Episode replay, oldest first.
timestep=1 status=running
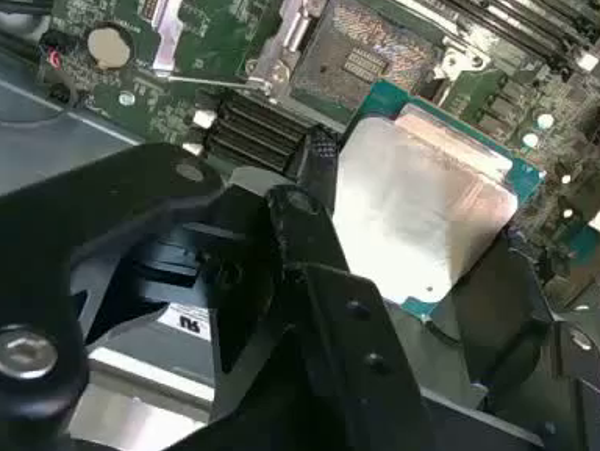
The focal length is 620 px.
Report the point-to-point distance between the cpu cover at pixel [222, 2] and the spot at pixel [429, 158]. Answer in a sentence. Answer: Measured point to point, the cpu cover at pixel [222, 2] and the spot at pixel [429, 158] are 19.2 centimetres apart.
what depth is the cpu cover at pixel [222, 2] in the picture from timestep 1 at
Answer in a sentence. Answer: Relative to the camera, the cpu cover at pixel [222, 2] in the picture from timestep 1 sits at a depth of 29.7 centimetres.
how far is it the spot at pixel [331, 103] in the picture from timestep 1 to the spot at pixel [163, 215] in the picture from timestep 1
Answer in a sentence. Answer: The spot at pixel [331, 103] in the picture from timestep 1 and the spot at pixel [163, 215] in the picture from timestep 1 sit about 23.1 centimetres from each other.
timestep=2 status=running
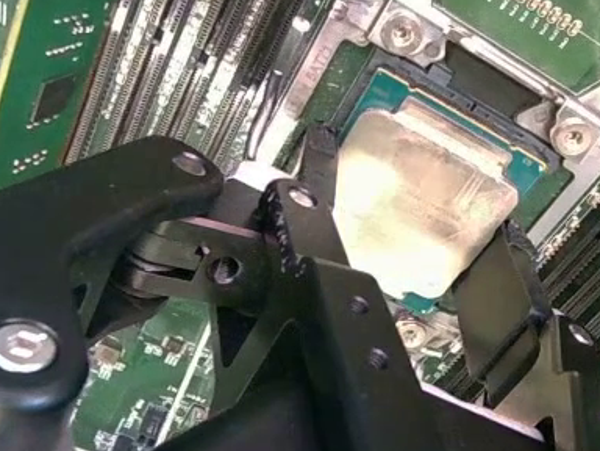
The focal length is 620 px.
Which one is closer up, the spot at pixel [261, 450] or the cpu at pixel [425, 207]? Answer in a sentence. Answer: Comparing the spot at pixel [261, 450] with the cpu at pixel [425, 207], the nearer to the camera is the spot at pixel [261, 450].
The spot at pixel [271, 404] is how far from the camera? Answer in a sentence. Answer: In this image, the depth of the spot at pixel [271, 404] is roughly 7.3 centimetres.
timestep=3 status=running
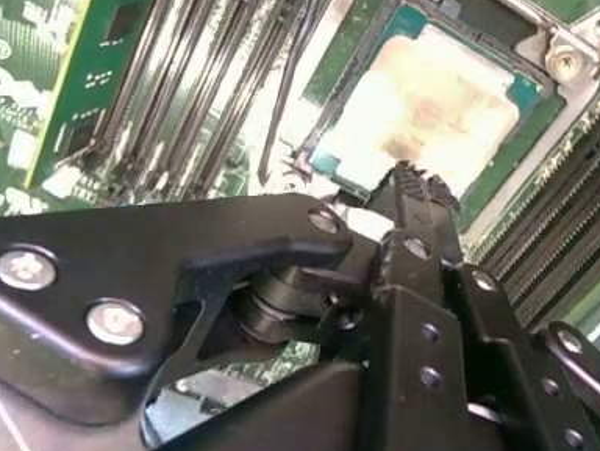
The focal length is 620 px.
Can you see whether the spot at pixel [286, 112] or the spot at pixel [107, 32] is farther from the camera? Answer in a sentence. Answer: Between the spot at pixel [286, 112] and the spot at pixel [107, 32], the one lying at greater depth is the spot at pixel [286, 112].
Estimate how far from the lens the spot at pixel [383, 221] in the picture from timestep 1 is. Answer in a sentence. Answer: The distance between the lens and the spot at pixel [383, 221] in the picture from timestep 1 is 14.6 centimetres.
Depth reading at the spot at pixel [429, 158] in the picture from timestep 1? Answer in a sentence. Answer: Seen from the camera, the spot at pixel [429, 158] in the picture from timestep 1 lies at a depth of 14.0 centimetres.
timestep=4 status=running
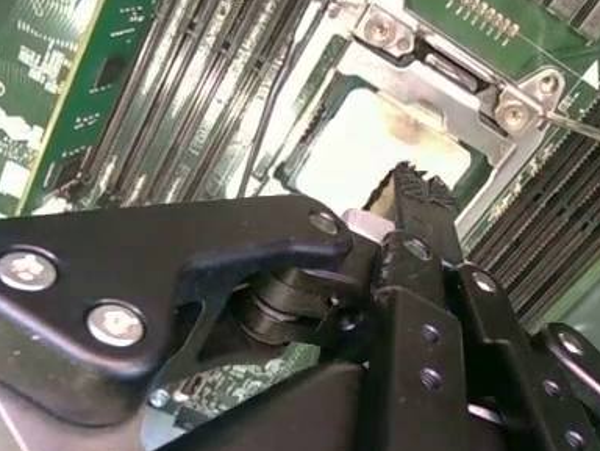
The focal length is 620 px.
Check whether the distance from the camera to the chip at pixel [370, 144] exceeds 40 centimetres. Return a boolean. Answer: false
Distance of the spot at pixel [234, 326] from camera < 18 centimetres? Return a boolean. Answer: true
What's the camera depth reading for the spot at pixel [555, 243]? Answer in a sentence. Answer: In this image, the depth of the spot at pixel [555, 243] is roughly 20.2 centimetres.
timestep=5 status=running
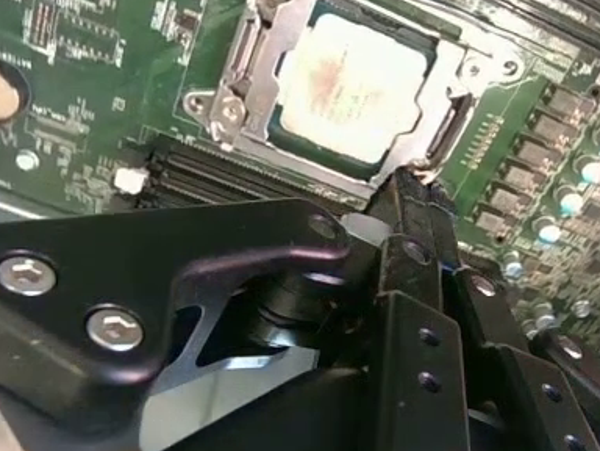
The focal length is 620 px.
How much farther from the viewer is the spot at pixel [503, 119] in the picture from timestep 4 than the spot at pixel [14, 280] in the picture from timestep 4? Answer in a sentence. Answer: The distance from the camera to the spot at pixel [503, 119] in the picture from timestep 4 exceeds that to the spot at pixel [14, 280] in the picture from timestep 4 by 10.7 centimetres.
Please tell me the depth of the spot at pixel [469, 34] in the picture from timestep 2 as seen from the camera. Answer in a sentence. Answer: The spot at pixel [469, 34] in the picture from timestep 2 appears at a camera distance of 12.9 centimetres.
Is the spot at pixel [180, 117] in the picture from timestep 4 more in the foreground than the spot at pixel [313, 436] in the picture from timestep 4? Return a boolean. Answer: false
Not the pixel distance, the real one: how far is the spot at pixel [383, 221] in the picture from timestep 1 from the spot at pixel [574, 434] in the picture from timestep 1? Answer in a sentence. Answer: The 3D distance between the spot at pixel [383, 221] in the picture from timestep 1 and the spot at pixel [574, 434] in the picture from timestep 1 comes to 7.2 centimetres.
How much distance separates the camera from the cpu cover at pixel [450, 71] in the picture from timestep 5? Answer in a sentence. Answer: Looking through the camera, the cpu cover at pixel [450, 71] in the picture from timestep 5 is about 20.1 centimetres away.
